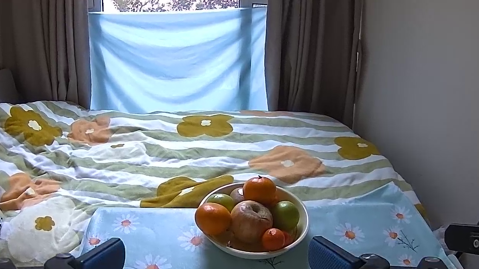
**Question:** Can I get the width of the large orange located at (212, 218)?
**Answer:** approx. 5.7 centimeters

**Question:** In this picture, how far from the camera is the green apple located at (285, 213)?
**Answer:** approx. 48.4 centimeters

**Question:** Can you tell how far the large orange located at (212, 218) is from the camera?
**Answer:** approx. 43.8 centimeters

